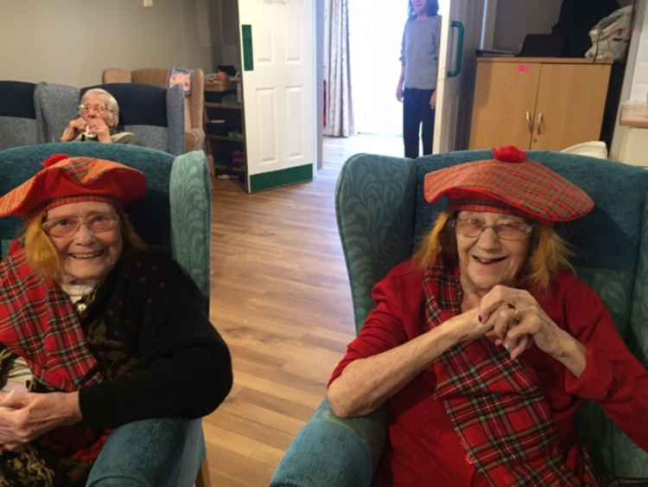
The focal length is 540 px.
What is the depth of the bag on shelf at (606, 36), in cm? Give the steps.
Edge pixels: (619, 8), (618, 60)
Physical span ≈ 29.2 cm
Apparent span = √((619 − 618)² + (60 − 8)²) = 52 px
Depth = focal length × physical span ÷ apparent span = 540 × 29.2 ÷ 52 = 303.2 cm
